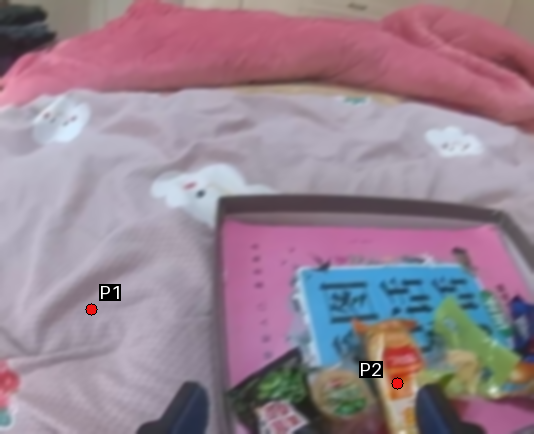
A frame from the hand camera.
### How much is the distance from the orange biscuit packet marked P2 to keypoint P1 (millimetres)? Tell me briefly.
Looks like 215 millimeters.

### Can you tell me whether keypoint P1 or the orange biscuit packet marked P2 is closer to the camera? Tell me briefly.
The orange biscuit packet marked P2 is nearer the lens.

